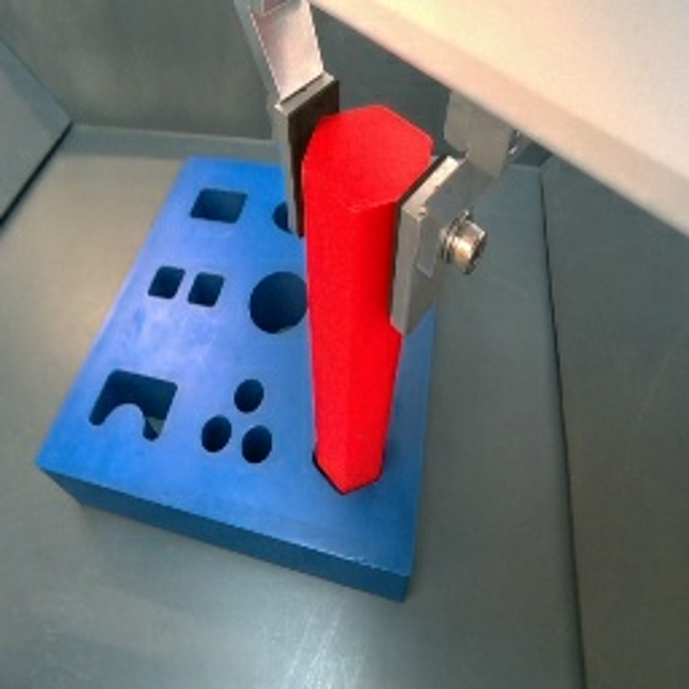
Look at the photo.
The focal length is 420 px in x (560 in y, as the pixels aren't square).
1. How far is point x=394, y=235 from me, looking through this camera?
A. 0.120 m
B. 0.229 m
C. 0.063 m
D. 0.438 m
A.
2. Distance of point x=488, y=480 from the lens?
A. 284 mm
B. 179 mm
A.
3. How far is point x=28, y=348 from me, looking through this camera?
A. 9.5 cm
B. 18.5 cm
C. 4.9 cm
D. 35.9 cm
D.
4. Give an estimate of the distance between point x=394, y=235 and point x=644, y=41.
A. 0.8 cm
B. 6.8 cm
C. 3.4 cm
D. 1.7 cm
B.
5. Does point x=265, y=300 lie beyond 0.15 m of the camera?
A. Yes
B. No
A.
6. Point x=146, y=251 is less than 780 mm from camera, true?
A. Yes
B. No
A.
